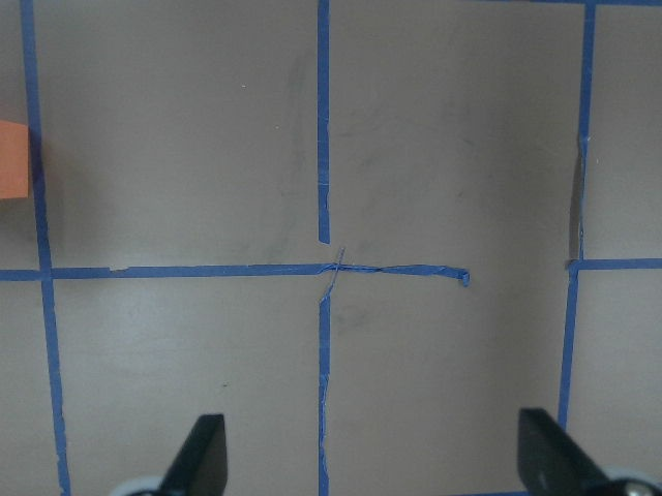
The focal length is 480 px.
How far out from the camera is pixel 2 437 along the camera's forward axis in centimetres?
43.8

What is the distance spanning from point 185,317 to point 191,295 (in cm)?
2.2

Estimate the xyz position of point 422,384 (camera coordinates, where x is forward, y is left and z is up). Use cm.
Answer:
(45.9, -8.6, -12.9)

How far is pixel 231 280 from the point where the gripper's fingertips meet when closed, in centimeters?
29.2

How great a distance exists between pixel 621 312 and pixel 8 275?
56.4 cm

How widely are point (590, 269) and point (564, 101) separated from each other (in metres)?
0.157

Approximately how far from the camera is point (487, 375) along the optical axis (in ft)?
1.517

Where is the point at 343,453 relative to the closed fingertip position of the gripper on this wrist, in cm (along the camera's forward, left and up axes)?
(30.4, 0.1, -13.9)

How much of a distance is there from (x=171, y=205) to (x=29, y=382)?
0.208 m

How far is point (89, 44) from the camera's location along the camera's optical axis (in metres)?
0.395

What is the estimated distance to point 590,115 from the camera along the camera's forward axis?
43.2 centimetres

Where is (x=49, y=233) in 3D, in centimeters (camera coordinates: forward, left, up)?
(41.5, 24.5, 1.5)

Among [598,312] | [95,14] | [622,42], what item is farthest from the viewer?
[598,312]

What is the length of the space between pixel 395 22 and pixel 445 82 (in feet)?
0.217

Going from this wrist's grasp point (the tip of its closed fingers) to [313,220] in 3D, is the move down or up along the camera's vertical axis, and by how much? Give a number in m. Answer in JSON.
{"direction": "up", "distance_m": 0.084}

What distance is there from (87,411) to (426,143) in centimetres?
39.3

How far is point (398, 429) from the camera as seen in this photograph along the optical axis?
0.464 metres

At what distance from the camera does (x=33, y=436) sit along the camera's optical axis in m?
0.440

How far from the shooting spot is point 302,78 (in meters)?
0.410

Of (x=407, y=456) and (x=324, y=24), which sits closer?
(x=324, y=24)

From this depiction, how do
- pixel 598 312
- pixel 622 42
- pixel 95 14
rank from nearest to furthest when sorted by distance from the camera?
pixel 95 14
pixel 622 42
pixel 598 312

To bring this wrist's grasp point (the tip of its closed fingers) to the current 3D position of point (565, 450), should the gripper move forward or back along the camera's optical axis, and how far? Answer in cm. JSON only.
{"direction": "back", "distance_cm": 4.1}

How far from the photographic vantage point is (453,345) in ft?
1.495

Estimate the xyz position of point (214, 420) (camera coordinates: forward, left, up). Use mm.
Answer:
(140, 34, -50)

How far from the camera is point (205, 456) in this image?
0.404 feet

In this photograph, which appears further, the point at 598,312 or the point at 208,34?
the point at 598,312
